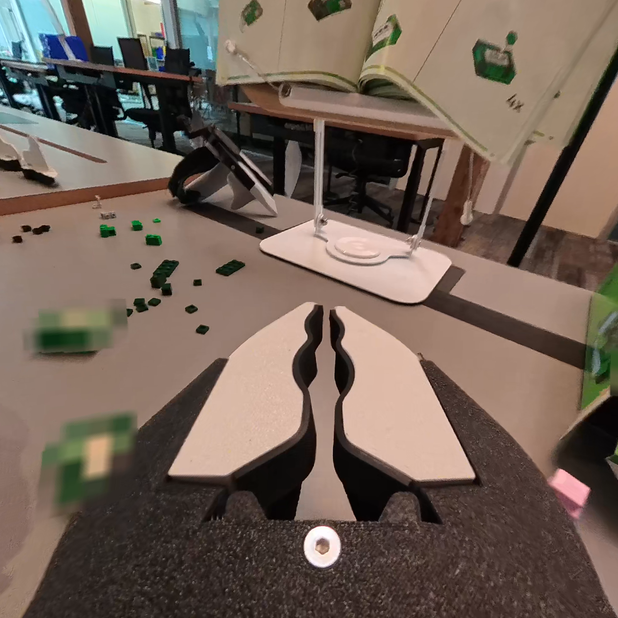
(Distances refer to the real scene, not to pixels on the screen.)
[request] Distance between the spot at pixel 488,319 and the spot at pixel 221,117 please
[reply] 569.5cm
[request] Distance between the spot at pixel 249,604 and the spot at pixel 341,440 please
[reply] 3.4cm
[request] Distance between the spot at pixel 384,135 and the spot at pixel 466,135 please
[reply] 147.6cm
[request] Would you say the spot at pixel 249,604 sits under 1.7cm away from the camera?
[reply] no
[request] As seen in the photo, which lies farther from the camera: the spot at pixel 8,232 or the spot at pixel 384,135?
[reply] the spot at pixel 384,135
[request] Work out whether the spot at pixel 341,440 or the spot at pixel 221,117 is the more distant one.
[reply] the spot at pixel 221,117
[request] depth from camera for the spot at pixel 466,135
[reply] 26.4cm
